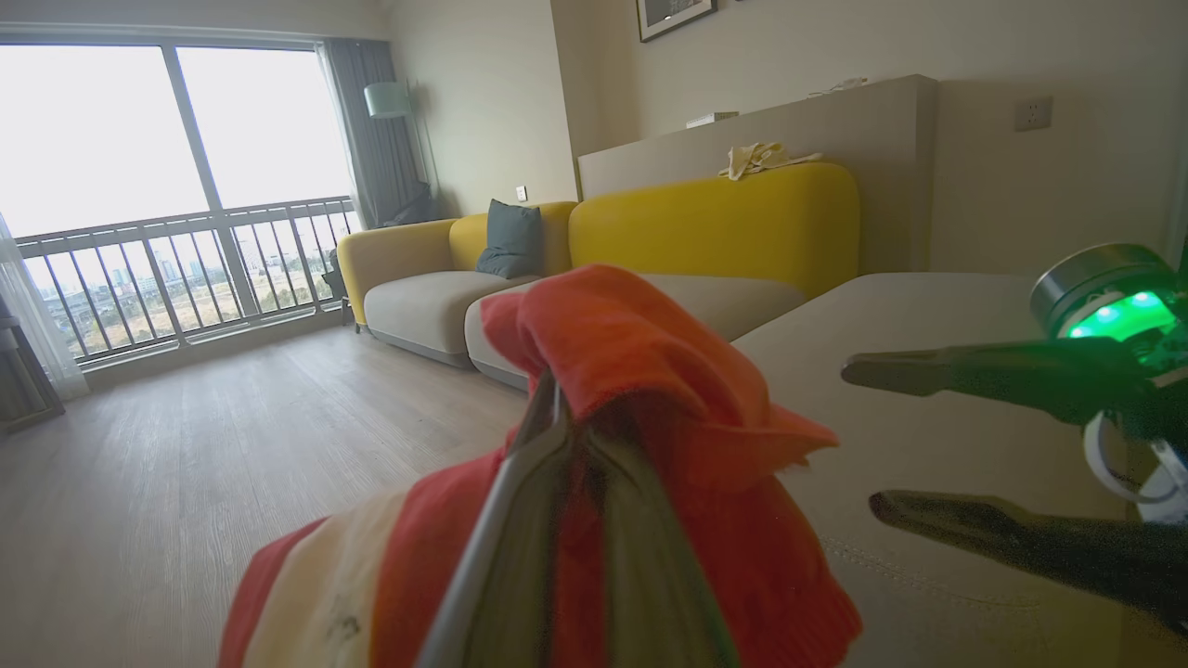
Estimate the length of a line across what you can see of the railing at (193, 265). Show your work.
Physical size ~ 80.1 cm
Edges: (186, 215), (204, 334)
Apparent size = sqrt((204 - 186)**2 + (334 - 215)**2) = 120 px
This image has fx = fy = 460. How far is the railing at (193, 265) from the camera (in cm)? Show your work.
Distance = focal length * physical size / apparent size = 460 * 80.1 / 120 = 307.1 cm
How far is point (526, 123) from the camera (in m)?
2.62
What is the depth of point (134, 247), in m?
2.77
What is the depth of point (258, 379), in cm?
235.9
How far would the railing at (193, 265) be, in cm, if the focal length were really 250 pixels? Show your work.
Distance = focal length * physical size / apparent size = 250 * 80.1 / 120 = 166.9 cm
